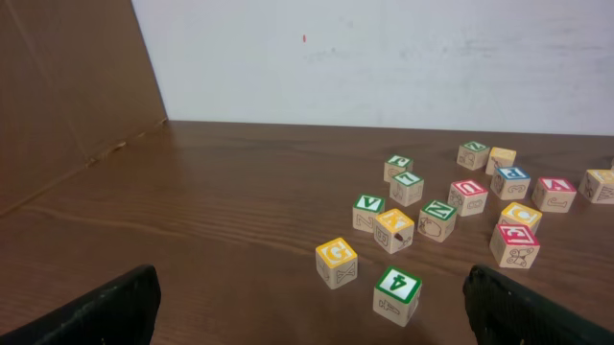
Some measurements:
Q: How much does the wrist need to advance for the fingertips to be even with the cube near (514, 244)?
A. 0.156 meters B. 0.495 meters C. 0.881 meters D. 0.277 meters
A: A.
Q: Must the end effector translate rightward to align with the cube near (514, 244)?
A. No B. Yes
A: B.
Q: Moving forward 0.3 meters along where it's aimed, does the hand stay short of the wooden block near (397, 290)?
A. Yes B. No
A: B.
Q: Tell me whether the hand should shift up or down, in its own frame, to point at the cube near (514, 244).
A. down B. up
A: A.
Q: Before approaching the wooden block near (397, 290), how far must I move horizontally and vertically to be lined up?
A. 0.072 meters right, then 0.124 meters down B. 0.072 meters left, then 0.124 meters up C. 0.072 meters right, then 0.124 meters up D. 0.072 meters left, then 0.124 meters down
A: A.
